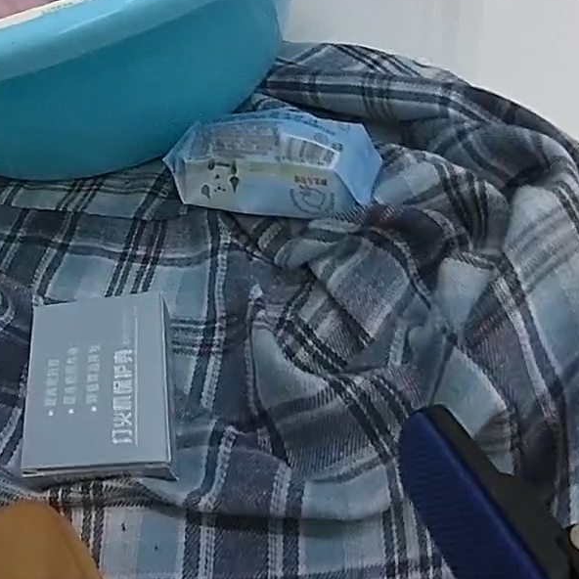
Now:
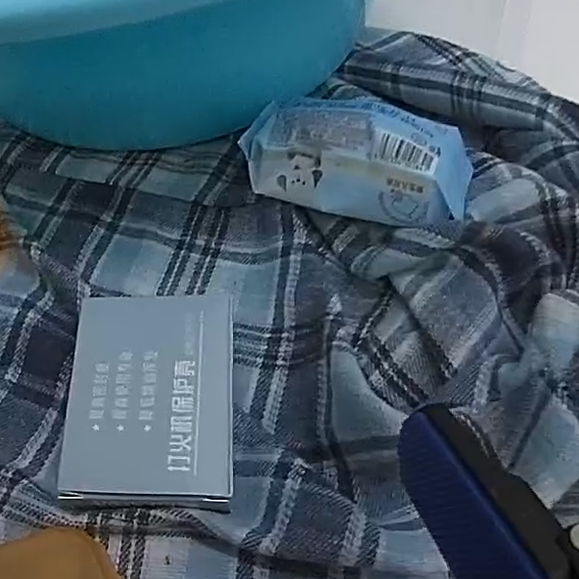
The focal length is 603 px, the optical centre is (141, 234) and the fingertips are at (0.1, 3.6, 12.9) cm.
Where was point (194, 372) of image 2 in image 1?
[132, 359]
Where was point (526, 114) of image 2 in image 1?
[431, 104]
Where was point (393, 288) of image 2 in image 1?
[313, 273]
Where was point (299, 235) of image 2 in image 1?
[225, 236]
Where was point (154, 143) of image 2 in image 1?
[96, 169]
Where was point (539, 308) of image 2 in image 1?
[439, 273]
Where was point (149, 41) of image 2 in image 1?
[83, 77]
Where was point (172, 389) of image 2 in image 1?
[113, 375]
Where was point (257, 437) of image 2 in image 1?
[196, 413]
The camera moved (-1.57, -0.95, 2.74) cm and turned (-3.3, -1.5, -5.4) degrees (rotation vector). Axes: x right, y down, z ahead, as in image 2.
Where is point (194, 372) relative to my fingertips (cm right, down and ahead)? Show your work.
Match in image 1: (132, 359)
Lens distortion: small
Without the rotation = (132, 359) rotated by (3.3, 1.5, 5.4) degrees = (138, 323)
Parallax in x = 138 - 194 = -56 px
Pixels from centre = 138 - 141 = -3 px
Depth = (focal length · move right - pixels from centre · move ahead) / parallax = (603 · (-1.57) - (-3) · 2.74) / (-56) = (-946.71 - (-8.22)) / (-56) = -938.49 / (-56) = 16.8 cm
Right of the camera = (x - centre x) · depth / focal length = (194 - 141) · 16.8 / 603 = 1.5 cm
Down from the camera = (y - centre y) · depth / focal length = (372 - 234) · 16.8 / 603 = 3.8 cm
From the fingertips = (right, down, depth) - fingertips = (1.5, 3.8, 16.8) - (0.1, 3.6, 12.9) = (1.4, 0.2, 3.9) cm
Between the fingers? no
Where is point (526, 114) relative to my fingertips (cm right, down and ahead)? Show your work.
Match in image 1: (431, 104)
Lens distortion: too large to triangulate
Estimated depth ≈ 19.7 cm
Right of the camera ≈ 15.0 cm
Down from the camera ≈ -4.7 cm
From the fingertips = (right, down, depth) - fingertips = (15.0, -4.7, 19.7) - (0.1, 3.6, 12.9) = (14.9, -8.3, 6.8) cm
Between the fingers? no
